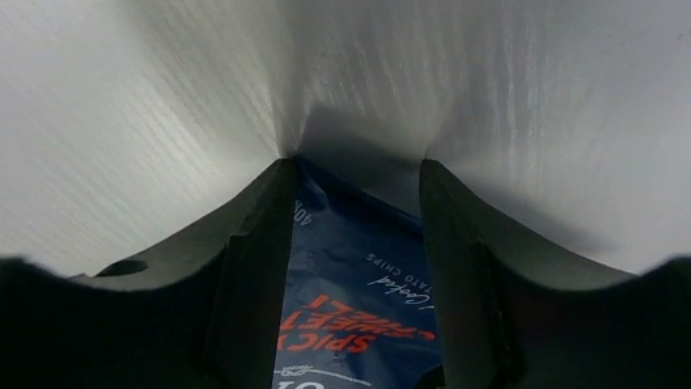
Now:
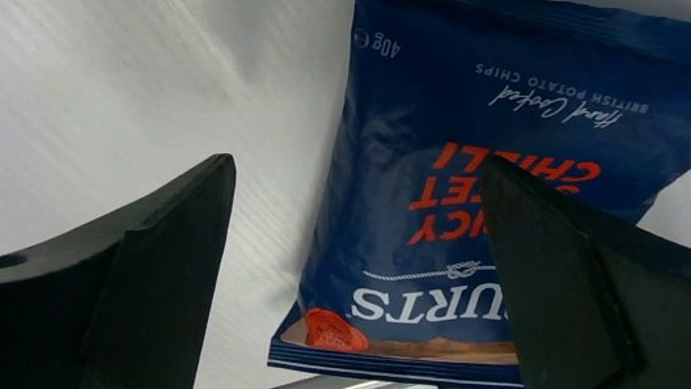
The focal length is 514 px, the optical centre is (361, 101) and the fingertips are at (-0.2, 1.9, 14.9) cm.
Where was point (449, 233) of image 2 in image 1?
[295, 346]
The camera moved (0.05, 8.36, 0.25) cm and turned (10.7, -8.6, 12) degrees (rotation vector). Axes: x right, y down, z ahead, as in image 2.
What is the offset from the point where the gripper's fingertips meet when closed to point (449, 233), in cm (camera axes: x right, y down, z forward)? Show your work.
Match in image 1: (295, 346)
Lens distortion: small
Corrected for the turn = (295, 346) rotated by (-10.7, 8.6, -12) degrees = (438, 478)
Parallax in y = 478 − 233 = 245 px
Pixels from centre = 478 − 101 = 377 px
Depth = (focal length × move down − pixels from centre × move ahead) / parallax = (514 × 8.36 − 377 × 0.25) / 245 = (4297.04 − 94.25) / 245 = 4202.79 / 245 = 17.2 cm
Right of the camera = (x − centre x) × depth / focal length = (449 − 361) × 17.2 / 514 = 2.9 cm
Down from the camera = (y − centre y) × depth / focal length = (233 − 101) × 17.2 / 514 = 4.4 cm
From the fingertips = (right, down, depth) − fingertips = (2.9, 4.4, 17.2) − (-0.2, 1.9, 14.9) = (3.1, 2.5, 2.3) cm
Between the fingers? no
